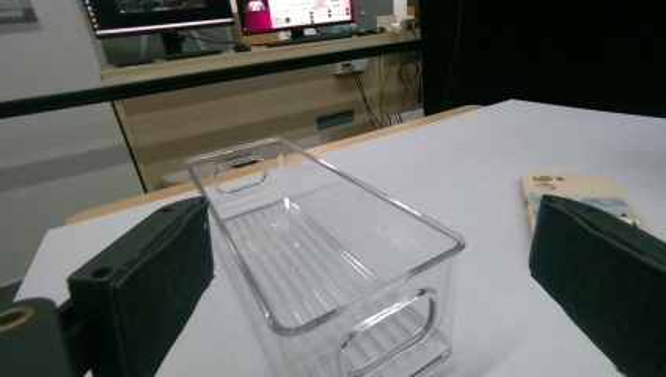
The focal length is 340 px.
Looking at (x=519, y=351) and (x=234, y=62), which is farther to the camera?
(x=234, y=62)

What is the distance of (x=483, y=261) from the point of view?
0.860 ft

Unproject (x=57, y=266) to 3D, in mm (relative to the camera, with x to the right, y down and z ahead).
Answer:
(-259, 73, 317)

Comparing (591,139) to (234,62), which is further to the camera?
(234,62)

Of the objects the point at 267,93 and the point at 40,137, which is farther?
the point at 267,93

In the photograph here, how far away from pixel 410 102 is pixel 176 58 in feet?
3.978

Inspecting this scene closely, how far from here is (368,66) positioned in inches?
67.32

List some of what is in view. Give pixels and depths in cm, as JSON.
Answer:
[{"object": "case", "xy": [570, 189], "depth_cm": 32.7}]

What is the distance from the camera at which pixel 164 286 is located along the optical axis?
68 millimetres

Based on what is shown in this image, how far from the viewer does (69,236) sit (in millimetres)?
366

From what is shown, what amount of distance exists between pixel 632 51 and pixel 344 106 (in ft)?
3.605

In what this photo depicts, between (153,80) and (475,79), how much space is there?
1341 mm

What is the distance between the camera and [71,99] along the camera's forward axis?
93.4 cm

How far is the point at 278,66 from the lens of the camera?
1.184m

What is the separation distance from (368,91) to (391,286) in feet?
5.633

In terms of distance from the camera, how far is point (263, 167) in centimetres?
35.9

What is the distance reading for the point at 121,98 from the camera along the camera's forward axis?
997 millimetres

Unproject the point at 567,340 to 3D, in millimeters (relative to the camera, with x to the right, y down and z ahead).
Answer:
(135, 87, 194)
